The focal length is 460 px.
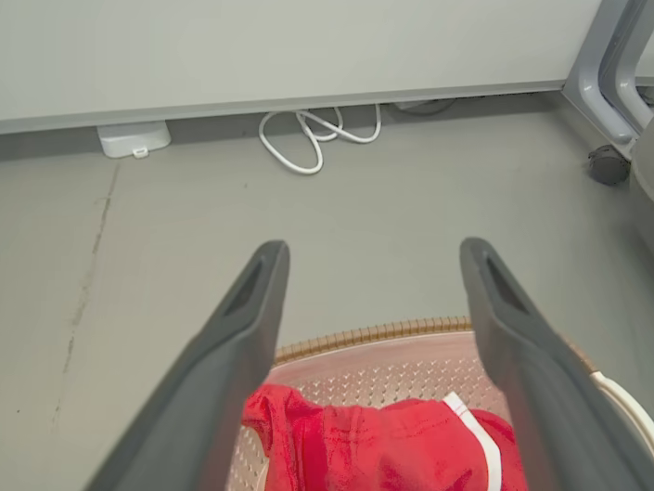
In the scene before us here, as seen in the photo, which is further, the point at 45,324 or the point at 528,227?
the point at 528,227

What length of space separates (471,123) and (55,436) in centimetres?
70.7

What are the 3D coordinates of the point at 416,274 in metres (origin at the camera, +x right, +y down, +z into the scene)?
(0.115, 0.037, 0.568)

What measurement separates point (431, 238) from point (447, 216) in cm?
5.0

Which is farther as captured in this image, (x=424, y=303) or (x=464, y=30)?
(x=464, y=30)

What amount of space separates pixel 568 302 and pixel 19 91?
736 mm

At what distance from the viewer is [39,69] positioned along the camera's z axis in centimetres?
57.4

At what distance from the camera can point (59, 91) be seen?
602mm

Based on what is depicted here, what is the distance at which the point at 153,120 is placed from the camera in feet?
2.147

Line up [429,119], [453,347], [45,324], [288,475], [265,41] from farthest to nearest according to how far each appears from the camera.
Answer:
[429,119] > [265,41] > [45,324] > [453,347] > [288,475]

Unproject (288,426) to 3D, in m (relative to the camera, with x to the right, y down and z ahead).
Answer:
(-0.022, 0.112, 0.290)

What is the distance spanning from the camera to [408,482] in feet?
0.825

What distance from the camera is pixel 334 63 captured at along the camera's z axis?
628mm

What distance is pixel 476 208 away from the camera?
0.637 meters

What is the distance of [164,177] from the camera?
0.669 m

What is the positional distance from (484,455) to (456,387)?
116 millimetres

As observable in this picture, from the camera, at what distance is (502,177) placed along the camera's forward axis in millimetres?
677

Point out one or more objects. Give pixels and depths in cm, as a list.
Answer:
- white partition (212, 3): 54.1 cm
